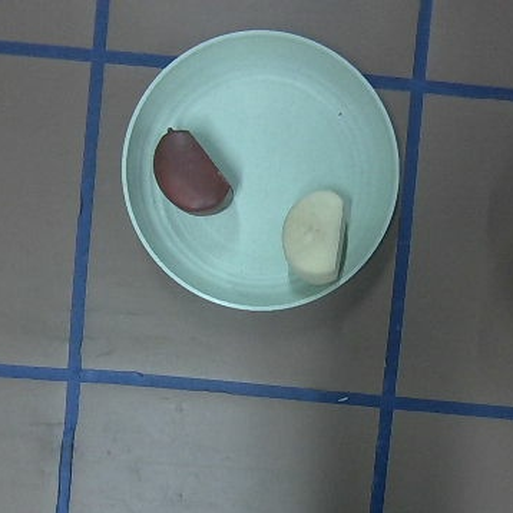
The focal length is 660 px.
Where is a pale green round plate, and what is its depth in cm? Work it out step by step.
Position in the image: (287, 118)
Endpoints: (260, 30), (260, 310)
Span in the image = 310 - 30 = 280 px
Physical span ~ 19.5 cm
Depth = focal length * physical span / span in the image = 660 * 19.5 / 280 = 46.0 cm
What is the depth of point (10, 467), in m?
0.50
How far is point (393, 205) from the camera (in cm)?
47.6
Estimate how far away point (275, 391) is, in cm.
49.6
